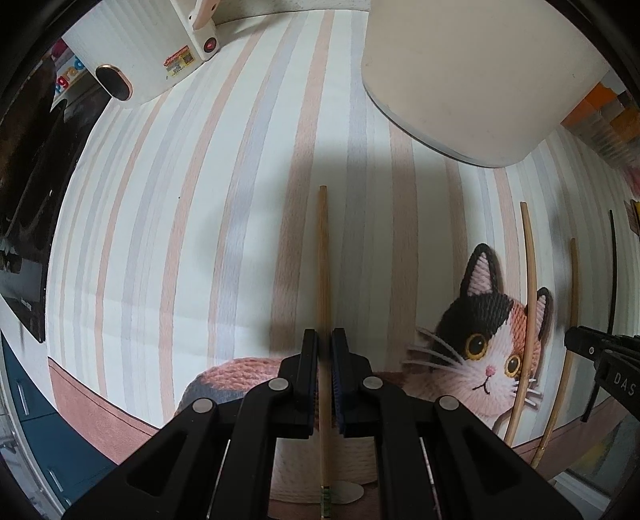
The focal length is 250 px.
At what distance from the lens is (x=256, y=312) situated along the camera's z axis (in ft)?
0.451

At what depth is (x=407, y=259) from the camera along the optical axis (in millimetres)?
139

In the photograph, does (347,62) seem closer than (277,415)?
No

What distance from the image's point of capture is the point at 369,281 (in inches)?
5.44

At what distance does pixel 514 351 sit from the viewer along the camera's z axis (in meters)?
0.130

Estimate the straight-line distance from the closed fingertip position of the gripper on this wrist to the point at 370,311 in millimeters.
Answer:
30

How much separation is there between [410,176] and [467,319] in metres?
0.099

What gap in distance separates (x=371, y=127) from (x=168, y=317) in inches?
7.57

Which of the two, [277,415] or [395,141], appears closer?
[277,415]

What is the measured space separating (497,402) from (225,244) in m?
0.217

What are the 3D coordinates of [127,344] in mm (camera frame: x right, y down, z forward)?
(-150, 55, 136)

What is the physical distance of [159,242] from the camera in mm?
145

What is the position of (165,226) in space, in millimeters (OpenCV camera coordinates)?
(-112, -32, 146)

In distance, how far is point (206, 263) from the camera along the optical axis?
142mm

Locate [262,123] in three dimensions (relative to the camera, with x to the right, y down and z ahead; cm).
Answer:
(-4.5, -11.0, 15.4)

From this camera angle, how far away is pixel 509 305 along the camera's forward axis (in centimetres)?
13.4

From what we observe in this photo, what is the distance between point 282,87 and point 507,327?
25.2cm

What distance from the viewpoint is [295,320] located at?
0.448 feet

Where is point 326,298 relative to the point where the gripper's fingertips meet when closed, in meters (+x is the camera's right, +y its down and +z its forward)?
(0.002, -0.020, 0.007)

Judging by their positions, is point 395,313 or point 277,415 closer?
point 277,415

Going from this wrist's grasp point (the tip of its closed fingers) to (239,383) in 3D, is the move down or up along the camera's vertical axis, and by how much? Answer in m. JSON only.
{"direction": "down", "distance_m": 0.034}

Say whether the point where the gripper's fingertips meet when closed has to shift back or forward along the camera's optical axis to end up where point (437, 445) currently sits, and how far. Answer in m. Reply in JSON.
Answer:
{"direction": "back", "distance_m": 0.079}

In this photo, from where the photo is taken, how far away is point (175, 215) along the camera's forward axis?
0.147 metres

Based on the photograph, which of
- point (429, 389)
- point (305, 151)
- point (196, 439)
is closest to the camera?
point (196, 439)

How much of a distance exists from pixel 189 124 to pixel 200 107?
0.068 feet

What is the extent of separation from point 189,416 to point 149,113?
270 mm

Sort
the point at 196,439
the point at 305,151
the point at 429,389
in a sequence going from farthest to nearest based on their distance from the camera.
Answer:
the point at 305,151 → the point at 429,389 → the point at 196,439
